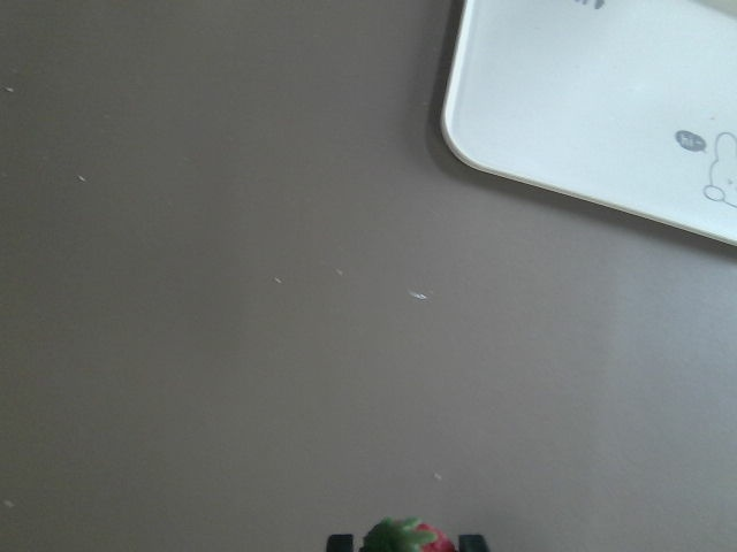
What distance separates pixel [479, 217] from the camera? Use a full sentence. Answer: The depth of pixel [479, 217] is 338 millimeters.
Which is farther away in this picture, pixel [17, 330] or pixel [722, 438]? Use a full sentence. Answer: Looking at pixel [17, 330] and pixel [722, 438], the one further back is pixel [722, 438].
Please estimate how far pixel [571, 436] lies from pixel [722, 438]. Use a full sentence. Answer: The vector from pixel [571, 436] to pixel [722, 438] has a length of 106 millimeters.
